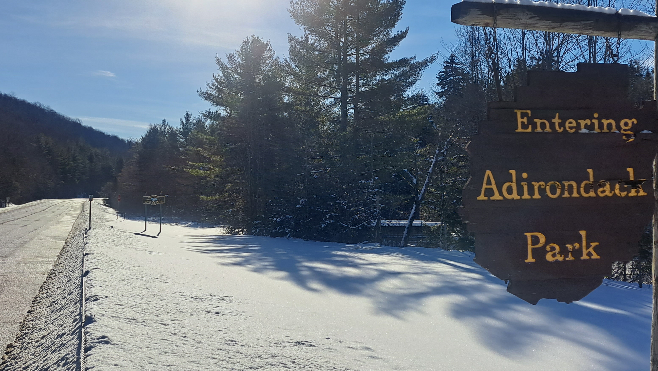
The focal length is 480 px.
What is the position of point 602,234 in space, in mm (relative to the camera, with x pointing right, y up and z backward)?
(1470, -262, -2521)

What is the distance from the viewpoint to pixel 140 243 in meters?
15.4

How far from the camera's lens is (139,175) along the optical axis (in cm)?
5768

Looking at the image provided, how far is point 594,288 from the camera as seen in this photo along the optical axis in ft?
8.20

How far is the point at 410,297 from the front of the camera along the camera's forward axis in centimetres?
853

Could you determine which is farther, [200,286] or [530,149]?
[200,286]

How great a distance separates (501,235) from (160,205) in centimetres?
2361

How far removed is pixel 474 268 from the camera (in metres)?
11.7

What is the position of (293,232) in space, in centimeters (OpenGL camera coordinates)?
(-159, -208, -2186)

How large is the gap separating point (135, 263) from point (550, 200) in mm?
9512

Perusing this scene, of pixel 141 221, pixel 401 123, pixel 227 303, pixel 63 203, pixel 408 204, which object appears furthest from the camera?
pixel 63 203

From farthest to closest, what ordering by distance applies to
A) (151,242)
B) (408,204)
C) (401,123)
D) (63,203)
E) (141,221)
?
(63,203) > (141,221) > (408,204) > (401,123) > (151,242)

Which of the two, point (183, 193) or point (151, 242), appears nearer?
point (151, 242)

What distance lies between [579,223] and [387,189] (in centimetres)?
2581

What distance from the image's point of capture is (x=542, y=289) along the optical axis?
2515 mm

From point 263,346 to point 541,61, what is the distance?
28.4 ft

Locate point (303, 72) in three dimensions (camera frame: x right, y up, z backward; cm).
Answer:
(-126, 560, -2342)

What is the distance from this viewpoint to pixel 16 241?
1685 centimetres

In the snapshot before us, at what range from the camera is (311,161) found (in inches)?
884

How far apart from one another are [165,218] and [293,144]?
90.0ft

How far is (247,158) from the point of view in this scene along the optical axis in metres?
25.4

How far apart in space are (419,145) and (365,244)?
1068 cm
